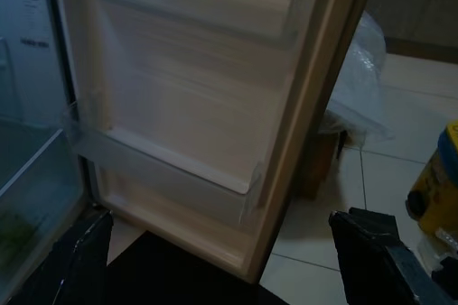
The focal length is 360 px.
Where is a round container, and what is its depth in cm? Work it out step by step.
Position in the image: (444, 198)
Edges: (444, 130), (444, 228)
Apparent span = 228 - 130 = 98 px
Actual span ≈ 29.1 cm
Depth = focal length · actual span / apparent span = 360 · 29.1 / 98 = 106.9 cm
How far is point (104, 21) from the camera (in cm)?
66.8
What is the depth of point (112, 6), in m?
0.637
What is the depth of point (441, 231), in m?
1.025
